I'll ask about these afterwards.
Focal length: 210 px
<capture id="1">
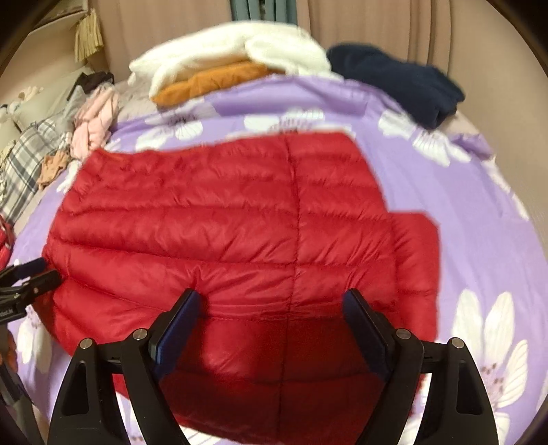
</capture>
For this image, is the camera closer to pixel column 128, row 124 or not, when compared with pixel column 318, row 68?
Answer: No.
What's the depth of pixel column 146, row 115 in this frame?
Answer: 17.6 inches.
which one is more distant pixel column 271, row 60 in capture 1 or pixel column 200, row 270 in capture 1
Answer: Pixel column 271, row 60 in capture 1.
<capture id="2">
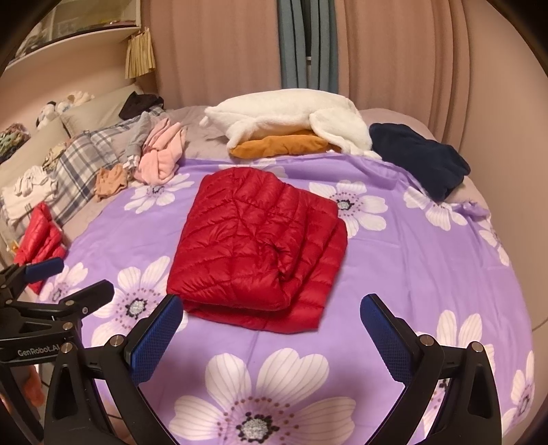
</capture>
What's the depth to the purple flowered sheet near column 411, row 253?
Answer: 14.3 inches.
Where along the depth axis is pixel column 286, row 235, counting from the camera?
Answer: 11.1 inches.
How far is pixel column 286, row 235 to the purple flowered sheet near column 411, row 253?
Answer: 11.1 inches.
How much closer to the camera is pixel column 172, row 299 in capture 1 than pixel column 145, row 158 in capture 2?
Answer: 20.0 inches.
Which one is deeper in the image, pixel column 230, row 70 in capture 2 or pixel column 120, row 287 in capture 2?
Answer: Pixel column 230, row 70 in capture 2.
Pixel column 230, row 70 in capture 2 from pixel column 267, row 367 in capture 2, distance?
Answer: 58.5 inches.
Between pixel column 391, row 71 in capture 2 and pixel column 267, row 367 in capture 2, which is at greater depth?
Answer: Pixel column 391, row 71 in capture 2.
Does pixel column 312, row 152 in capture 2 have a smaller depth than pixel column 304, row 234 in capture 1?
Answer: No.
